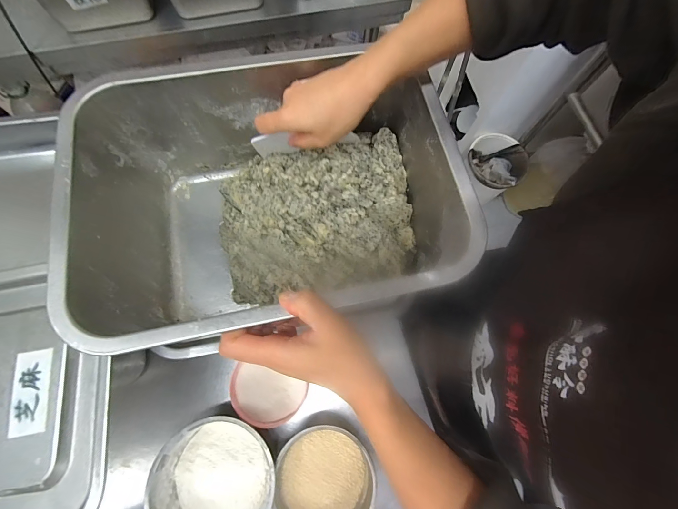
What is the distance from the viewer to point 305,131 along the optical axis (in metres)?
0.302

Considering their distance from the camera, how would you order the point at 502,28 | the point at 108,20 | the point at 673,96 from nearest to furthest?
1. the point at 673,96
2. the point at 502,28
3. the point at 108,20

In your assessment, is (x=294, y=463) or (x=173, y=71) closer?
(x=173, y=71)

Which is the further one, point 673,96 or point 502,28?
point 502,28

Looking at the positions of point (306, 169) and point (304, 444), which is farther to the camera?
point (304, 444)

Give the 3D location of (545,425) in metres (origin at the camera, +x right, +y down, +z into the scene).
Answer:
(0.121, 0.100, 0.177)

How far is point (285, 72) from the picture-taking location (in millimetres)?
315

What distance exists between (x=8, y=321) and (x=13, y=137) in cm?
25.1

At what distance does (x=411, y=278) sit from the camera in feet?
0.807

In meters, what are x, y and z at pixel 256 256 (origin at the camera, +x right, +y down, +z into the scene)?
(-0.099, 0.003, 0.365)

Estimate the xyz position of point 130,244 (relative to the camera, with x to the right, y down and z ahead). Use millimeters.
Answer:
(-225, -11, 325)

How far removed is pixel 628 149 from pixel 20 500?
55.0 centimetres

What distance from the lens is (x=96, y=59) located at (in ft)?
2.439

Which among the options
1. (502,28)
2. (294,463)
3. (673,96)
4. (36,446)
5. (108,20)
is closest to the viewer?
(673,96)

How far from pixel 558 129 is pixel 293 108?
1.352 metres

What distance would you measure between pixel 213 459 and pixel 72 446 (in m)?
0.187

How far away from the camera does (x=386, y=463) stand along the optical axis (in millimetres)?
231

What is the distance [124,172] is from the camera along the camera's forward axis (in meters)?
0.333

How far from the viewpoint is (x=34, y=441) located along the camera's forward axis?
0.286m

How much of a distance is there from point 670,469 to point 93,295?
0.362 metres

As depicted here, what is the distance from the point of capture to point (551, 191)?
4.205 ft

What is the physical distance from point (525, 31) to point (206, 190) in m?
0.396

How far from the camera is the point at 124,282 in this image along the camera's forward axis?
11.84 inches
